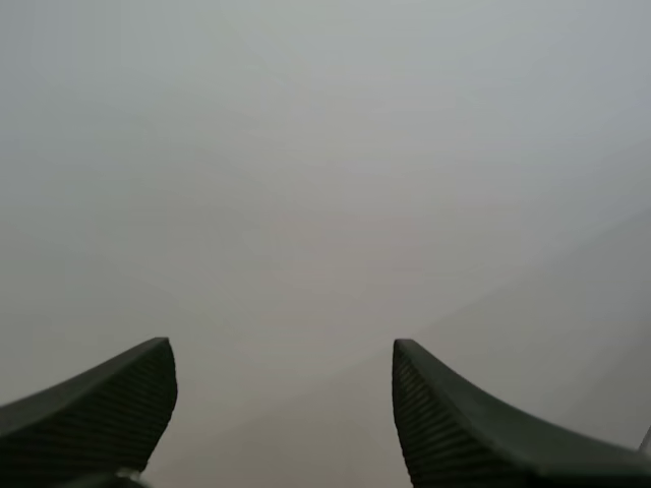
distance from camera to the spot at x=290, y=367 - 43.6 centimeters.
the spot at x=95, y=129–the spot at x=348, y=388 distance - 36.0 centimeters.
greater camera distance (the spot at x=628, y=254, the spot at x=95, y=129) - The spot at x=628, y=254.
